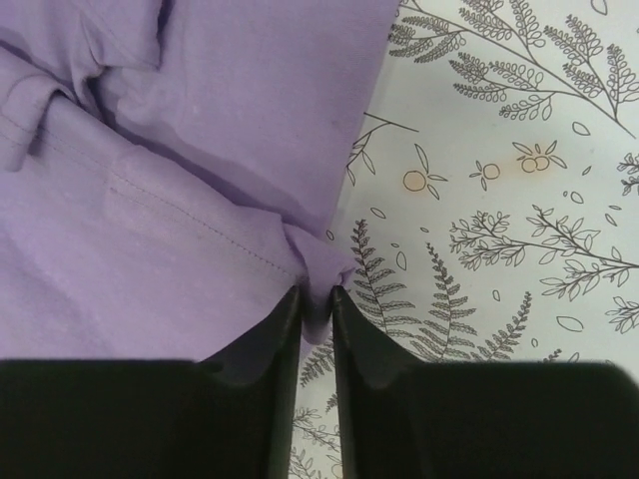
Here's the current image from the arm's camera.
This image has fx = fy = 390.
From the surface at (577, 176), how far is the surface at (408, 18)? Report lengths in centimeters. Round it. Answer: The segment joining the surface at (577, 176) and the surface at (408, 18) has a length of 8 cm.
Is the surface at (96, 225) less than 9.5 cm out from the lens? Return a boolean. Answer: false
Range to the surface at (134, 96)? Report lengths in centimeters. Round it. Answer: The distance between the lens and the surface at (134, 96) is 16 cm.
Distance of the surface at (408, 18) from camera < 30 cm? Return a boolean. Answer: true
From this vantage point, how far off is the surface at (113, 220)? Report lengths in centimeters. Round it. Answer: In this image, the depth of the surface at (113, 220) is roughly 17 cm.
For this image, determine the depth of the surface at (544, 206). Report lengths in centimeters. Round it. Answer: The estimated depth of the surface at (544, 206) from the camera is 14 cm.
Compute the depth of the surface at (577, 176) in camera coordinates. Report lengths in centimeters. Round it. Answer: The distance from the camera to the surface at (577, 176) is 14 cm.
